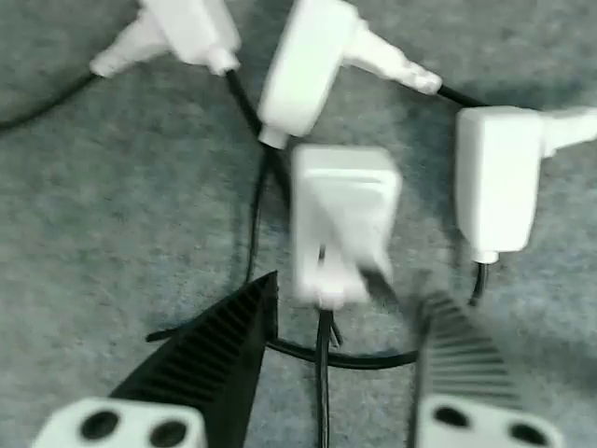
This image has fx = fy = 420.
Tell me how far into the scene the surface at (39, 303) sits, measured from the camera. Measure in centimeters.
22.1cm from the camera.

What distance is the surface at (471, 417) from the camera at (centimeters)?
The depth is 7.2cm.

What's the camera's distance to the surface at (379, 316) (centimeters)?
Depth: 19.2cm.

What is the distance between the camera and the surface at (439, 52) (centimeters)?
About 16.8cm from the camera.

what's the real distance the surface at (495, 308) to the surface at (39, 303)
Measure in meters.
Close to 0.223m.

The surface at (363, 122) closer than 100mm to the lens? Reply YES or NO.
NO

